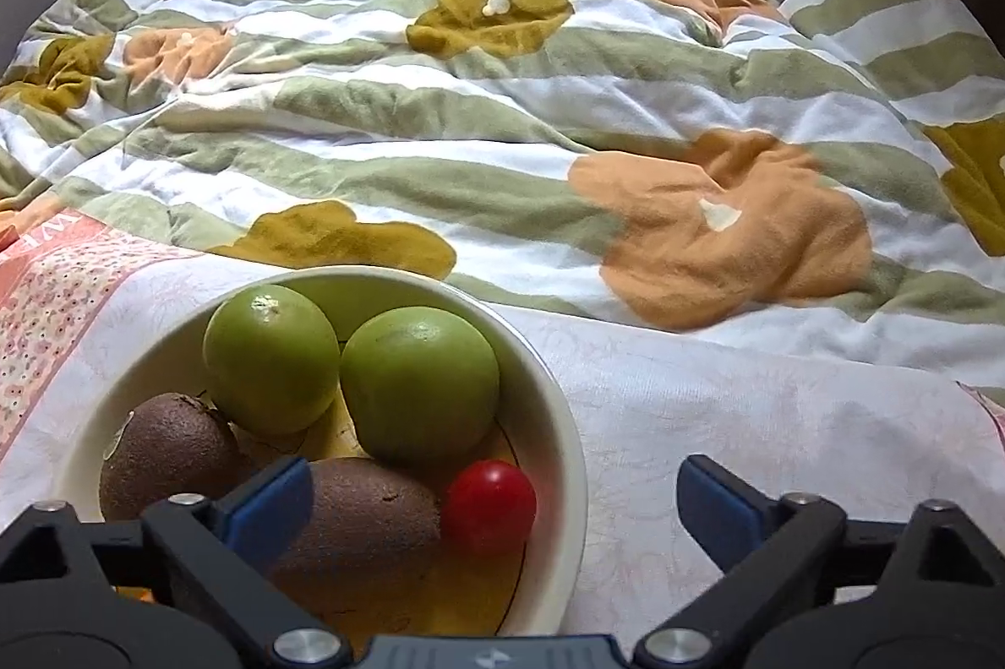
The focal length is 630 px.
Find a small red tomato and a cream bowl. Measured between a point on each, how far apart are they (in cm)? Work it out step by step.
Small red tomato: pixel (490, 505), depth ≈ 17.5 cm
Cream bowl: pixel (566, 454), depth ≈ 18.3 cm
Gap across the image ≈ 2.6 cm
Depth gap = 18.3 - 17.5 = 0.8 cm
Total distance = sqrt(gap across the image^2 + depth gap^2) = sqrt(2.6^2 + 0.8^2) = 2.7 cm
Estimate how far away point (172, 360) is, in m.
0.243
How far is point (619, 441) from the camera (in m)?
0.222
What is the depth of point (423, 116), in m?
0.702
